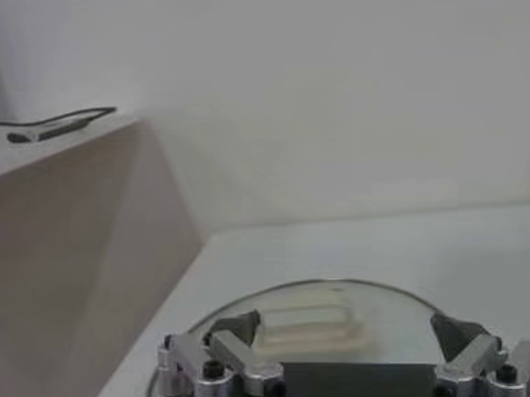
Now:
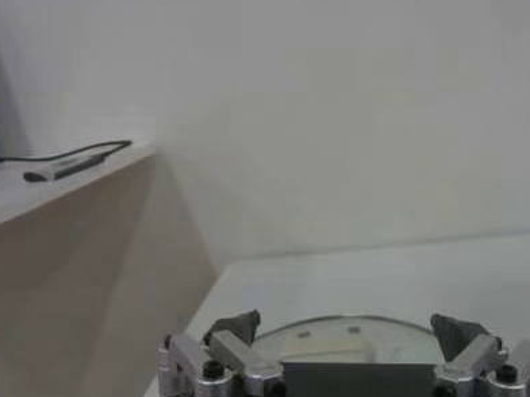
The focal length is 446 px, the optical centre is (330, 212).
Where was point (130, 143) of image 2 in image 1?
[114, 110]
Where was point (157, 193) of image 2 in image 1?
[143, 162]
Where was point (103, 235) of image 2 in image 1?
[89, 203]
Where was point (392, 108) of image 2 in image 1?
[377, 78]
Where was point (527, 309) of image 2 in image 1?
[503, 274]
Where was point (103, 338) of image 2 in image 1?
[90, 306]
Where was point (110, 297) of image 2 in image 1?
[96, 265]
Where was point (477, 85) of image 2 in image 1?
[462, 56]
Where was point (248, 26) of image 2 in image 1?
out of view
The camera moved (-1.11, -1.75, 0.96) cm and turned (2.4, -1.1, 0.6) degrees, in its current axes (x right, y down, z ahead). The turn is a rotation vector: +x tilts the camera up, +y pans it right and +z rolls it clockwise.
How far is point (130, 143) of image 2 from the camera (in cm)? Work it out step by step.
Same point in image 1: (114, 110)
Lens distortion: small
With the camera's turn undone = (114, 110) rotated by (-2.4, 1.1, -0.6) degrees = (125, 132)
Disparity in y = 132 − 143 = -11 px
Pixels from centre = 132 − 212 = -80 px
Depth = (focal length × move down − pixels from centre × move ahead) / disparity = (446 × (-1.75) − (-80) × 0.96) / (-11) = (-780.5 − (-76.8)) / (-11) = -703.7 / (-11) = 64.0 cm
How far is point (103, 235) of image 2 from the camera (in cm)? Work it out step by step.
Same point in image 1: (89, 203)
Lens distortion: small
With the camera's turn undone = (89, 203) rotated by (-2.4, 1.1, -0.6) degrees = (100, 224)
Disparity in y = 224 − 235 = -11 px
Pixels from centre = 224 − 212 = 12 px
Depth = (focal length × move down − pixels from centre × move ahead) / disparity = (446 × (-1.75) − 12 × 0.96) / (-11) = (-780.5 − 11.52) / (-11) = -792.02 / (-11) = 72.0 cm
